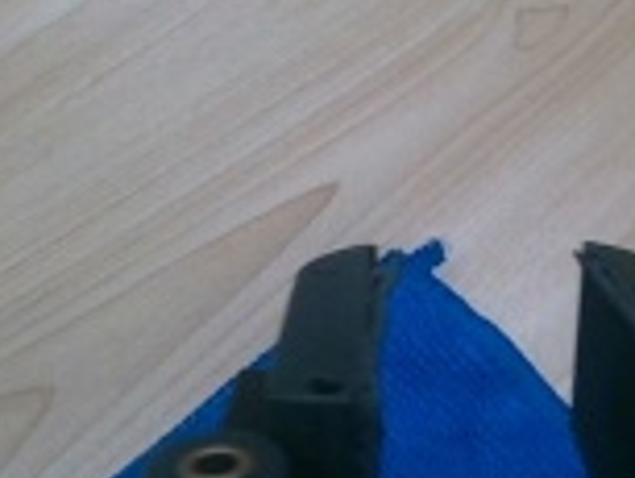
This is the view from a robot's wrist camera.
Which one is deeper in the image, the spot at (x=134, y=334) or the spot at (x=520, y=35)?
The spot at (x=520, y=35).

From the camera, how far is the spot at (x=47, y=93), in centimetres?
20.4 cm.

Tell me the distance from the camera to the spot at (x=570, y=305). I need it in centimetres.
18.8 cm.

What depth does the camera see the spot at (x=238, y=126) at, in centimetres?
20.4 cm.

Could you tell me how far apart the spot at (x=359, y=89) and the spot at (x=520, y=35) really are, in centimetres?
4.6 cm.

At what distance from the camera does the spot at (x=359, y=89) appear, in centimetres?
21.2 cm.

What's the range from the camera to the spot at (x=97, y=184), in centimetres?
19.4 cm.

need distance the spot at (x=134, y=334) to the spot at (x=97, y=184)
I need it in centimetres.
3.6 cm.

